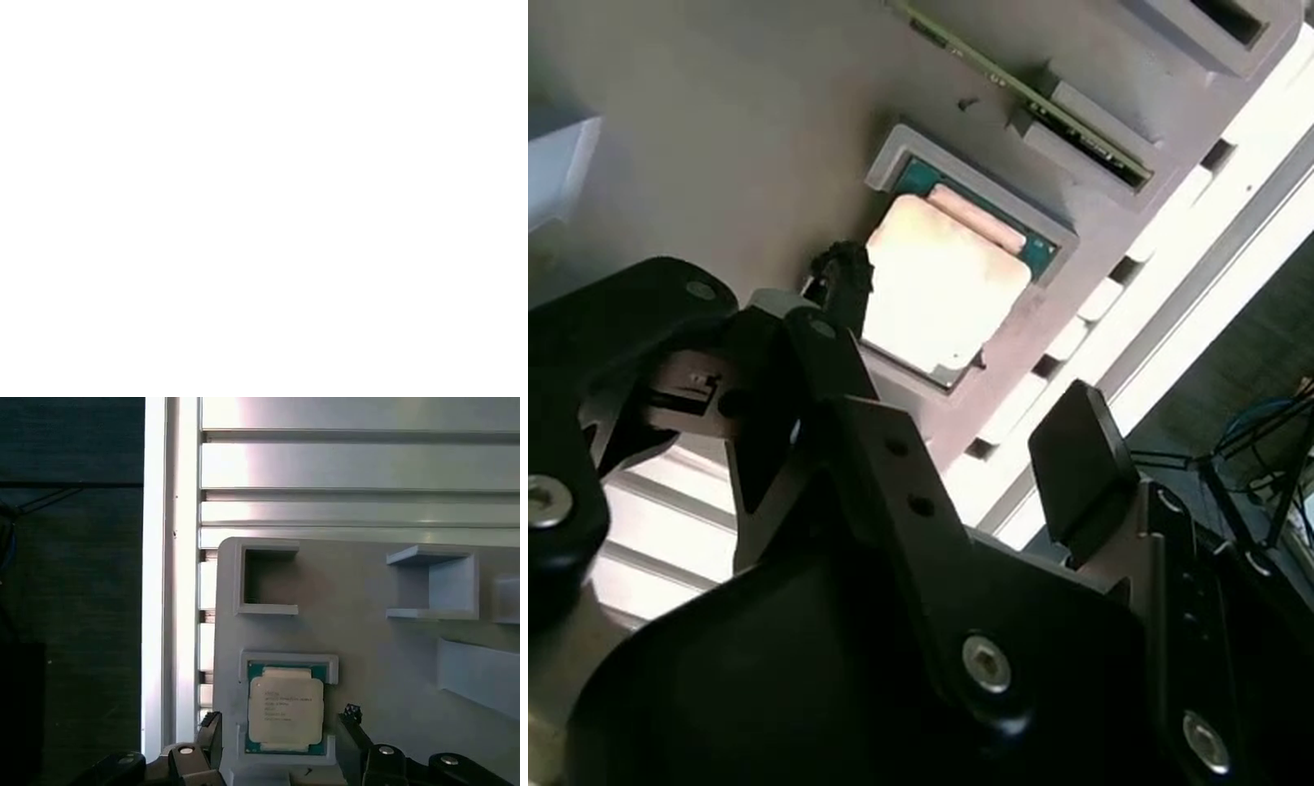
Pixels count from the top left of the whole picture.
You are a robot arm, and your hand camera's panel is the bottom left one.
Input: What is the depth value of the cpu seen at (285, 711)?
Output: About 18.5 cm from the camera.
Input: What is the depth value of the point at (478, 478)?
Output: About 21.3 cm from the camera.
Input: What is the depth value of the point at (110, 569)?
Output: About 105.7 cm from the camera.
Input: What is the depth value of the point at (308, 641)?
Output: About 20.3 cm from the camera.
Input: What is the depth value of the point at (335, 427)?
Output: About 21.5 cm from the camera.
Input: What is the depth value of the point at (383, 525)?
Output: About 21.3 cm from the camera.
